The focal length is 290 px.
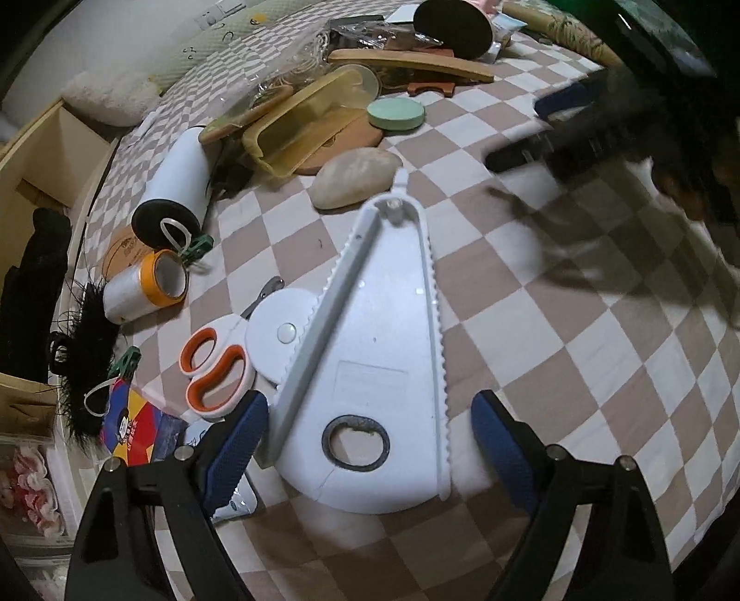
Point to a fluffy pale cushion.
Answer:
(111, 100)

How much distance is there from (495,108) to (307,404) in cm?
27.2

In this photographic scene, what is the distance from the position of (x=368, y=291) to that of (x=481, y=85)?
9.99 inches

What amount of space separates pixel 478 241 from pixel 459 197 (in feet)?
0.123

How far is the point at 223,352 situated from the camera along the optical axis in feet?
0.509

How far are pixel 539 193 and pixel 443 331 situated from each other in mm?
117

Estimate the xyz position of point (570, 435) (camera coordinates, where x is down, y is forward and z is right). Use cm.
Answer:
(5.7, 10.2, 9.7)

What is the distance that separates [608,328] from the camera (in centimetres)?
11.3

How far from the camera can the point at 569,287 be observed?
12.7cm

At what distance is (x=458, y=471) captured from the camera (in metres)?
0.112

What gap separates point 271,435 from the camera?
0.117m

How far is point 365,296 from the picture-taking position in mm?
143

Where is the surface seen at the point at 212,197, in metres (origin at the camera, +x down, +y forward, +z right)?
(-0.117, 0.231, -0.151)

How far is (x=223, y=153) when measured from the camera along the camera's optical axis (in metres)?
0.212

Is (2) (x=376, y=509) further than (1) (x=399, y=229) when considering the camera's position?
No

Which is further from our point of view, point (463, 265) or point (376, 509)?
point (463, 265)

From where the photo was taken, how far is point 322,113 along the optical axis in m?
0.227
